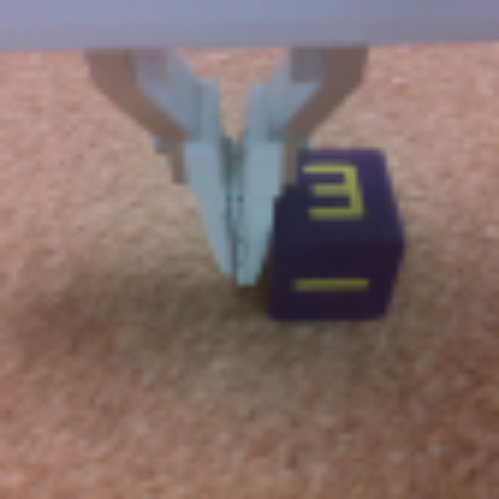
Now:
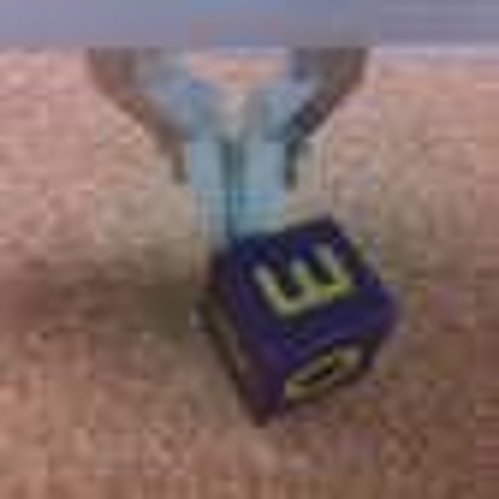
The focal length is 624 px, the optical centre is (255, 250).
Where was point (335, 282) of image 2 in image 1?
moved
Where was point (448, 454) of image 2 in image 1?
out of view
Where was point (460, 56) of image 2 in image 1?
out of view
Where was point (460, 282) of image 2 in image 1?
out of view
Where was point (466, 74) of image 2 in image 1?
out of view
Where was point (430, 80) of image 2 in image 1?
out of view
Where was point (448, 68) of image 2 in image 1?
out of view
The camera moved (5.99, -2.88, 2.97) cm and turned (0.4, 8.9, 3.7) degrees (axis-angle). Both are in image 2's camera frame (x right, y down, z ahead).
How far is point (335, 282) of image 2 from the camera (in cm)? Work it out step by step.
Match in image 1: it moved, so can't triangulate
Depth: about 16.4 cm
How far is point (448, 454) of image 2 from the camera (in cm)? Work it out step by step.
Match in image 1: out of view, so can't triangulate
Depth: about 16.3 cm
